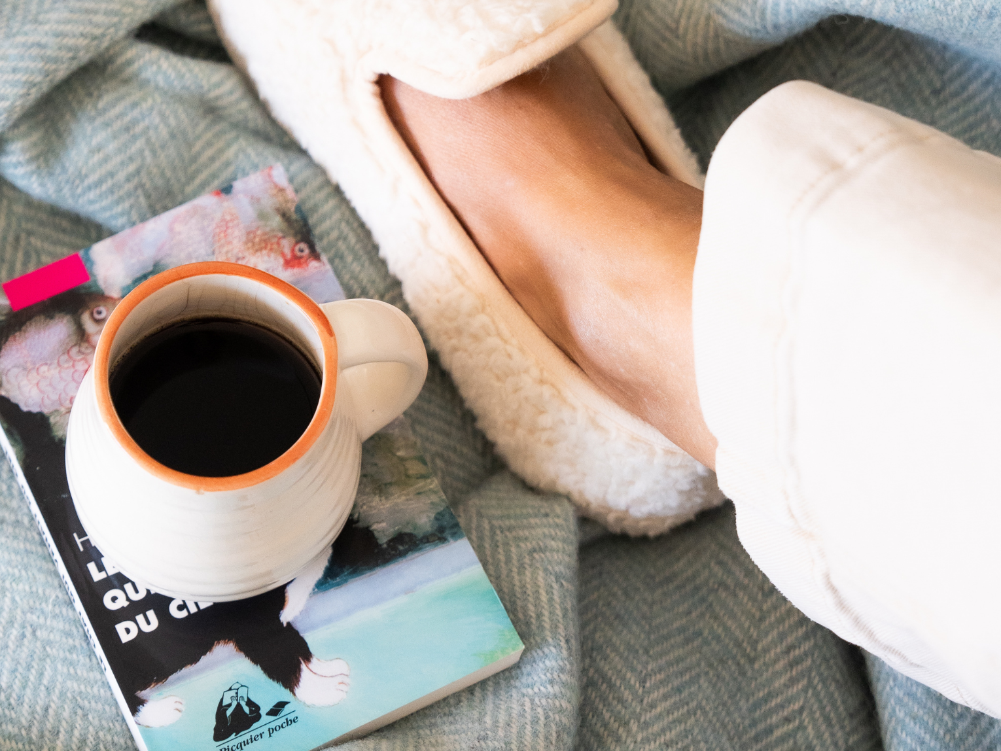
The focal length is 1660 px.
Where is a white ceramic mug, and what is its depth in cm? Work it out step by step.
Position in the image: (268, 496)
Edge pixels: (111, 560), (382, 303)
Size in the image = √((382 − 111)² + (560 − 303)²) = 373 px
True size ≈ 10.3 cm
Depth = focal length × true size ÷ size in the image = 1660 × 10.3 ÷ 373 = 45.8 cm
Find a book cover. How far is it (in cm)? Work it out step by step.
Position in the image: (266, 642)
Edge pixels: (61, 261), (367, 732)
Size in the image = √((367 − 61)² + (732 − 261)²) = 562 px
True size ≈ 17.3 cm
Depth = focal length × true size ÷ size in the image = 1660 × 17.3 ÷ 562 = 51.1 cm
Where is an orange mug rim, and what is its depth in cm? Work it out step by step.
Position in the image: (235, 477)
Edge pixels: (91, 368), (337, 381)
Size in the image = √((337 − 91)² + (381 − 368)²) = 246 px
True size ≈ 6.6 cm
Depth = focal length × true size ÷ size in the image = 1660 × 6.6 ÷ 246 = 44.5 cm
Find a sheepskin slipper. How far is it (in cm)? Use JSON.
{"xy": [449, 19], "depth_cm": 53.8}
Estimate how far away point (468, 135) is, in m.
0.553
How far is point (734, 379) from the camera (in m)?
0.407
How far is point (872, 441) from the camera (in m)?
0.381
